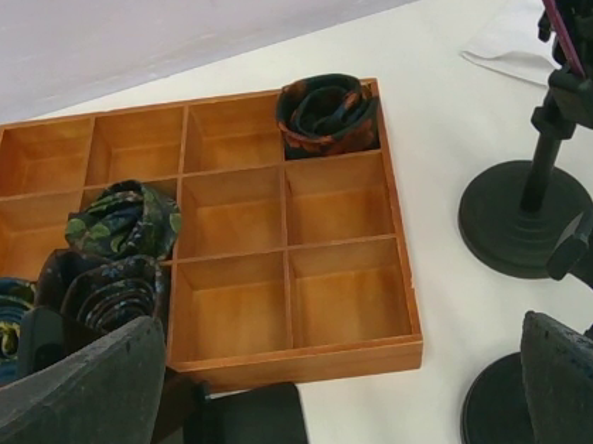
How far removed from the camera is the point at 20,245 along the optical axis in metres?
0.544

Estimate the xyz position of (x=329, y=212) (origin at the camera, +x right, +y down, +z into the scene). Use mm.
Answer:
(29, -7, 526)

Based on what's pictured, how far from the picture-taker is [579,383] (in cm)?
10.4

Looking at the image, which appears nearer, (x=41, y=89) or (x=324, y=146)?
(x=324, y=146)

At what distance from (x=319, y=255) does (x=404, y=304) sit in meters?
0.075

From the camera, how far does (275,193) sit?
53.3 centimetres

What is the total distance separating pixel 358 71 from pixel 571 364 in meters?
0.551

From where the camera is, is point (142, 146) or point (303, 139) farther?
point (142, 146)

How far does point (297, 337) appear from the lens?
43.9cm

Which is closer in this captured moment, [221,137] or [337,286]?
[337,286]

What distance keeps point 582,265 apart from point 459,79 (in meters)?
0.395

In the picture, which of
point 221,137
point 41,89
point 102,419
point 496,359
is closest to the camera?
point 102,419

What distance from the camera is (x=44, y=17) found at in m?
0.597

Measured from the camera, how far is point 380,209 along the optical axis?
0.518 m

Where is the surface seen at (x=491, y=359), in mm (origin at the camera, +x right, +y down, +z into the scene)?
(144, 101, 434)

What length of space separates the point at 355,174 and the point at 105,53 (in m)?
0.302

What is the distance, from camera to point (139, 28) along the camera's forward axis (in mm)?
635

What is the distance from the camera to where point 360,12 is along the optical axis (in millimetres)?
692

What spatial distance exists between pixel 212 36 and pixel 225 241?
0.255m

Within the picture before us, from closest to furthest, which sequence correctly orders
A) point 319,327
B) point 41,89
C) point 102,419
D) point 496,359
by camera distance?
point 102,419
point 496,359
point 319,327
point 41,89

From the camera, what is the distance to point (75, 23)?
0.611 metres

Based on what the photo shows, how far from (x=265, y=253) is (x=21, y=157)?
277 millimetres

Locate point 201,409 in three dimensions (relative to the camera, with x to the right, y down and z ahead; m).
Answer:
(-0.063, 0.126, 0.411)
